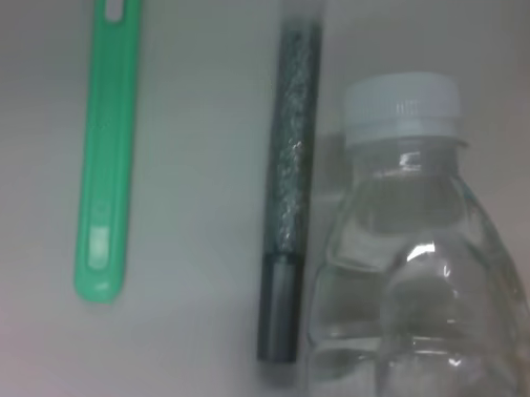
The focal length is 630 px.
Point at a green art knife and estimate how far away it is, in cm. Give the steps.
Location: (108, 127)
Edge pixels: (87, 112), (136, 116)
Span in the image = √((136 - 87)² + (116 - 112)²) = 49 px
True span ≈ 1.7 cm
Depth = focal length × true span / span in the image = 630 × 1.7 / 49 = 21.9 cm
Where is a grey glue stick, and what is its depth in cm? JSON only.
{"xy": [290, 180], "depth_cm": 21.4}
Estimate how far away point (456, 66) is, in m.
0.230
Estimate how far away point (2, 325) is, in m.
0.204
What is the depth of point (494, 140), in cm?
22.3
